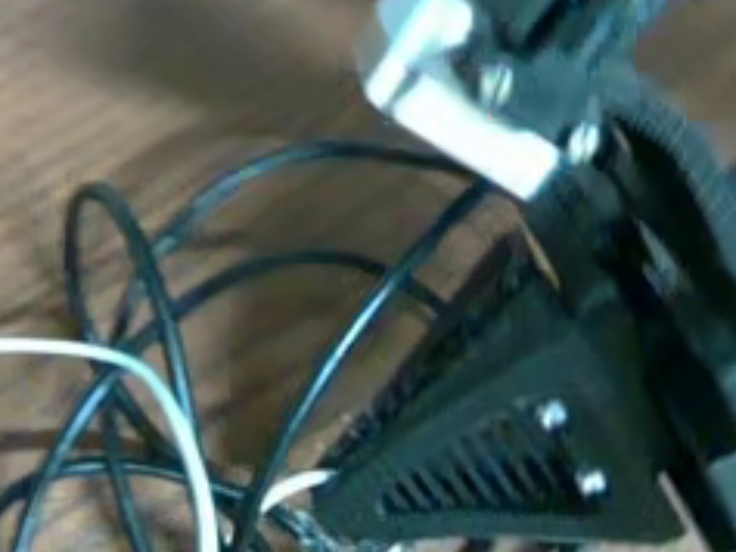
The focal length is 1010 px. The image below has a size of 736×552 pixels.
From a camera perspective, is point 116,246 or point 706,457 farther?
point 116,246

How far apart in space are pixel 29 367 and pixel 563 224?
14.0 centimetres

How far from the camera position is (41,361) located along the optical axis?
26.1cm

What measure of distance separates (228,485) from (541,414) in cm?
9.4

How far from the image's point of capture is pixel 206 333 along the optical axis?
28.5 centimetres

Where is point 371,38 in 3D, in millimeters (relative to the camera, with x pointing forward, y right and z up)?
(198, 0, 45)

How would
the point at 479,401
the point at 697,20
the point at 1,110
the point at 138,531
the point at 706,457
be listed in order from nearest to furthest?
the point at 706,457 < the point at 479,401 < the point at 138,531 < the point at 1,110 < the point at 697,20

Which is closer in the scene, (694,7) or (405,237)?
(405,237)

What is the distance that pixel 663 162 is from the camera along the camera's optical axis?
0.19 metres

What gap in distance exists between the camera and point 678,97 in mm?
405

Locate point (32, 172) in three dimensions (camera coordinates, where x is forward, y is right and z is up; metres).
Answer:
(0.278, -0.095, 0.030)

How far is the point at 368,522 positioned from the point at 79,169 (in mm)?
131

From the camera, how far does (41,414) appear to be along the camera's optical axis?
25.7cm

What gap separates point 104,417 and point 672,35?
0.903 feet

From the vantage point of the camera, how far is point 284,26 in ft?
1.10

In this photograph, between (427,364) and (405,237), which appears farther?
(405,237)

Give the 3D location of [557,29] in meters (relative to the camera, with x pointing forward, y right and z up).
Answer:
(0.179, 0.031, 0.042)

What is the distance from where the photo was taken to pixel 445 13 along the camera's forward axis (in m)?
0.18

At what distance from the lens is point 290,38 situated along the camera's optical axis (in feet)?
1.09

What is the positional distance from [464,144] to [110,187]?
0.425ft

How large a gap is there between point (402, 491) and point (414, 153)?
138 millimetres

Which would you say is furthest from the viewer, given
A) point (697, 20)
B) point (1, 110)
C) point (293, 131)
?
point (697, 20)

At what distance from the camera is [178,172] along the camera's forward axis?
29.9 cm
